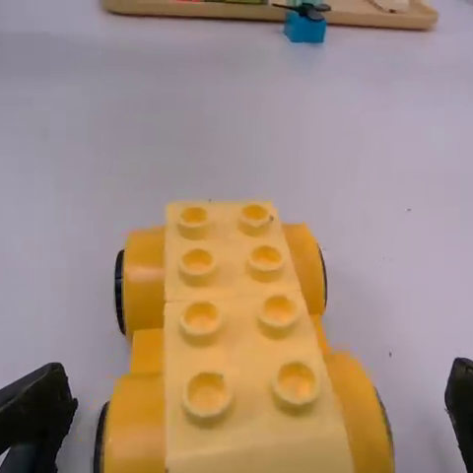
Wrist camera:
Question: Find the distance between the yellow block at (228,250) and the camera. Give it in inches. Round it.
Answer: About 4 inches from the camera.

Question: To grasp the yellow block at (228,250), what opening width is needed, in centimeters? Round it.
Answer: roughly 3 centimeters

